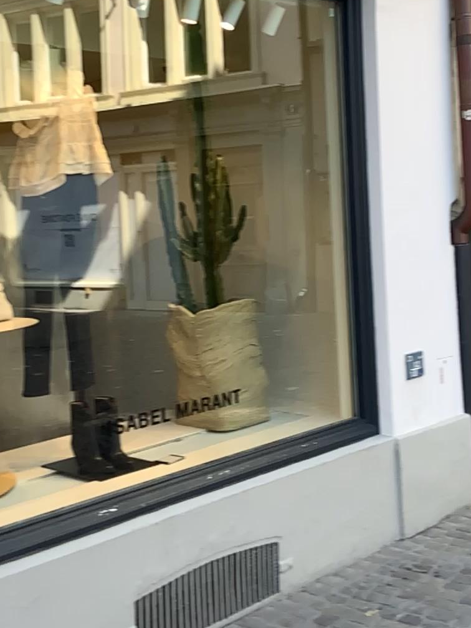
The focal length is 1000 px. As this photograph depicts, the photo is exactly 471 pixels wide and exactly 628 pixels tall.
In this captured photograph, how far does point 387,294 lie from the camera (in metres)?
4.54

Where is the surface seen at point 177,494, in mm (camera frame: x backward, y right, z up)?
(-3683, -212, -648)

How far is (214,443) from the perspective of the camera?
14.2 feet

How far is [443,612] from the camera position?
3.81 meters

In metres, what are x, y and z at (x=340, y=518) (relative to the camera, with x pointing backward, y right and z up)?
(-4.32, 0.44, -0.85)

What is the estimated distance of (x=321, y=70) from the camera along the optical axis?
4.88 metres

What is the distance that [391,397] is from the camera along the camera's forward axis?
4593 mm

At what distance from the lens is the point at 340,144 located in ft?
15.0

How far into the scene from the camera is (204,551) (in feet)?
12.3

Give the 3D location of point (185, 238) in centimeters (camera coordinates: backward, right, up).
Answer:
(-477, -24, 36)

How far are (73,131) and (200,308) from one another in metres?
1.21

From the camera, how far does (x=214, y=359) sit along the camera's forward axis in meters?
4.78

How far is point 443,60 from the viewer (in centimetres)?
477
